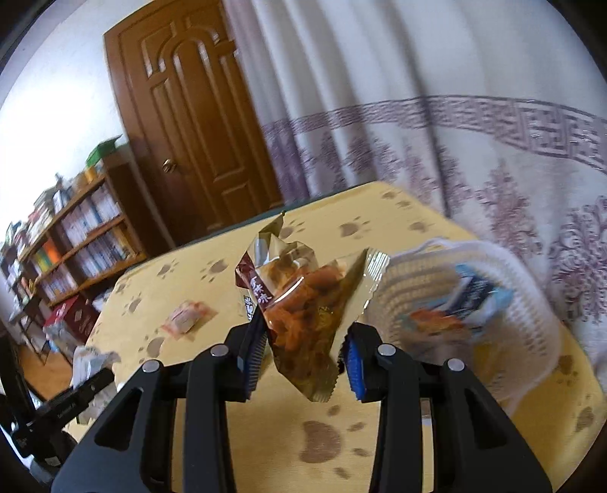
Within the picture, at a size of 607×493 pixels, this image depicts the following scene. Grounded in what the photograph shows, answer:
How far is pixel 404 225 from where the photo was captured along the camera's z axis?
1.223ft

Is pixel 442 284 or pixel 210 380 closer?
pixel 210 380

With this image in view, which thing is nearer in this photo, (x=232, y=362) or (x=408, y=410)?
(x=408, y=410)

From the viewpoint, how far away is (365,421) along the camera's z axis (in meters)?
0.158

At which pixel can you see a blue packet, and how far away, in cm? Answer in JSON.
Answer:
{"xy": [474, 296], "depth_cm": 16.2}

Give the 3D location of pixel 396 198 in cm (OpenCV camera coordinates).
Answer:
(20.1, -10.5, 45.6)

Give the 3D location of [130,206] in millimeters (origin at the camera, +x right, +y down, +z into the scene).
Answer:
(-934, -229, 1010)

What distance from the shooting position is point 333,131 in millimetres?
555

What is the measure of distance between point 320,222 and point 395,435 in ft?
1.413

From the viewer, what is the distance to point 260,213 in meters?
1.355

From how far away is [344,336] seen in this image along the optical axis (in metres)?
0.091

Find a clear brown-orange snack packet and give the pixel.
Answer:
(304,311)

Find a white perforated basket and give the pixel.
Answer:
[524, 341]

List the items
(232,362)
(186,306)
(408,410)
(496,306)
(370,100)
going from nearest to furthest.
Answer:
1. (408,410)
2. (232,362)
3. (496,306)
4. (186,306)
5. (370,100)

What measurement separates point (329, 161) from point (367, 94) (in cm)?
31.6

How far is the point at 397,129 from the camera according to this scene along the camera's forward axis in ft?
1.258

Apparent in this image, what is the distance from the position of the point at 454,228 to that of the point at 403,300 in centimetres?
19.1

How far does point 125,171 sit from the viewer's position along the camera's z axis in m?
0.991

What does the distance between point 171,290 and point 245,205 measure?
972 mm

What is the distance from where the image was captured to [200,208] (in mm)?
1279
